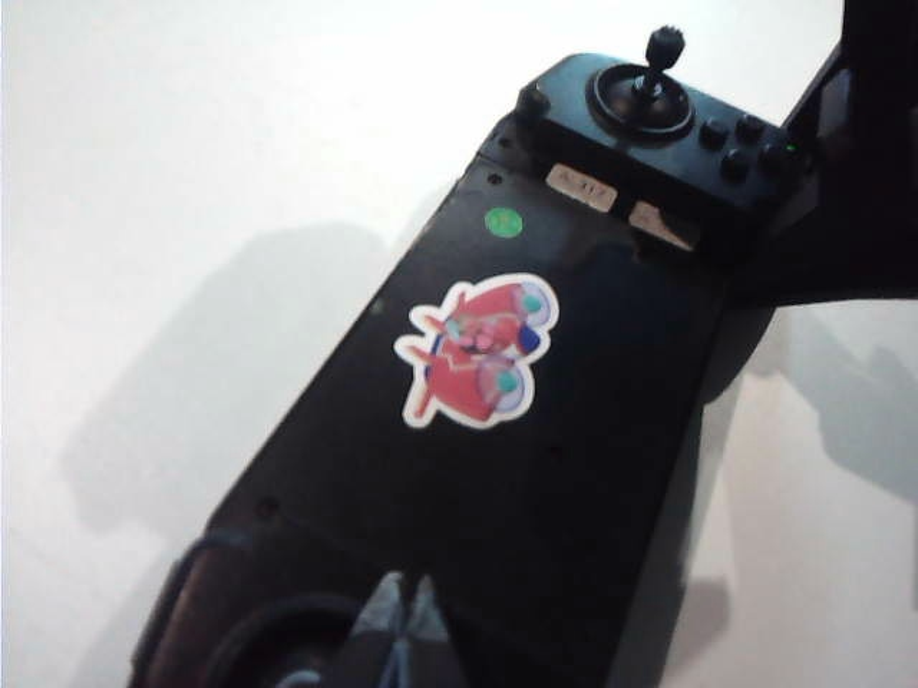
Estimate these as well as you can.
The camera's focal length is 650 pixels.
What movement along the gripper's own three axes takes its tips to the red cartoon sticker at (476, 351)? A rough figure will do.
1 cm right, 1 cm up, 7 cm forward

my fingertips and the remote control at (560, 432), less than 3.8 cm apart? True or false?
False

